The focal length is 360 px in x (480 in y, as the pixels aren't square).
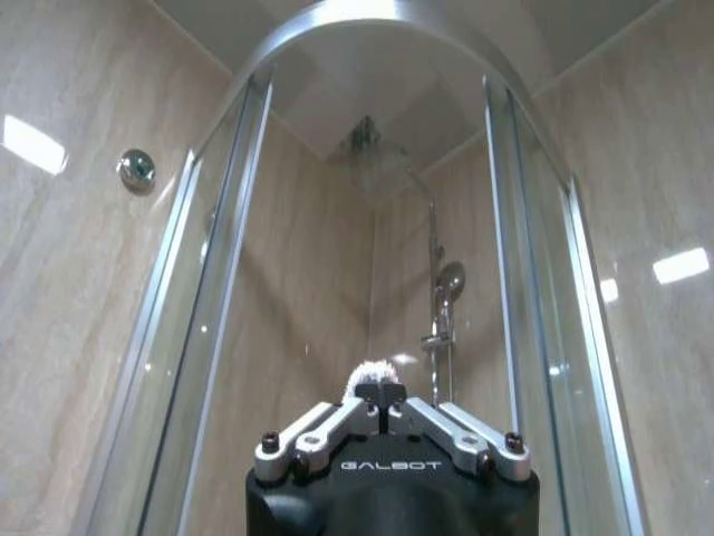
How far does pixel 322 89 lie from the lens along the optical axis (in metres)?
1.422

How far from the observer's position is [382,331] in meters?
1.570

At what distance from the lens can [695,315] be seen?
32.62 inches

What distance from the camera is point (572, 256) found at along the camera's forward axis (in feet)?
3.358

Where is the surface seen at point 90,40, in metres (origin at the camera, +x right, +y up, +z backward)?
(-0.834, 0.547, -1.121)

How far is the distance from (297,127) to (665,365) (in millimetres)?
1375

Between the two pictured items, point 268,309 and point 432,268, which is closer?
point 268,309

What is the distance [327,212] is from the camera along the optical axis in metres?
1.618

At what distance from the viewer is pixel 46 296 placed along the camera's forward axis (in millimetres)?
863

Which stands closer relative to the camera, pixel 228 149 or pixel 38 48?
pixel 228 149

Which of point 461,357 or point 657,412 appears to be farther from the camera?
point 461,357

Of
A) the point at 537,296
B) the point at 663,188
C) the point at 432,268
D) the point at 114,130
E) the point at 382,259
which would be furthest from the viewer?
the point at 382,259

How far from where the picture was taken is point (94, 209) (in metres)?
0.993

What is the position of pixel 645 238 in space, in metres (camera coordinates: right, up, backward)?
(0.756, 0.073, -0.947)

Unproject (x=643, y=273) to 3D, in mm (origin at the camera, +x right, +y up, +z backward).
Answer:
(735, 5, -928)

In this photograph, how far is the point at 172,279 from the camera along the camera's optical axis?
3.431 ft

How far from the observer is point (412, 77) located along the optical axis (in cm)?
134.4

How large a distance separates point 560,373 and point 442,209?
0.893 m

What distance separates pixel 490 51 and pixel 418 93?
532 mm

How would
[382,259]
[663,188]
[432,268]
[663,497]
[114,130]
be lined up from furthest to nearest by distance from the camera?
1. [382,259]
2. [432,268]
3. [114,130]
4. [663,188]
5. [663,497]

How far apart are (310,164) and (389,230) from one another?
17.34 inches

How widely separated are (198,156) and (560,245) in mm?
1126

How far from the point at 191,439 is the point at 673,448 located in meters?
0.985
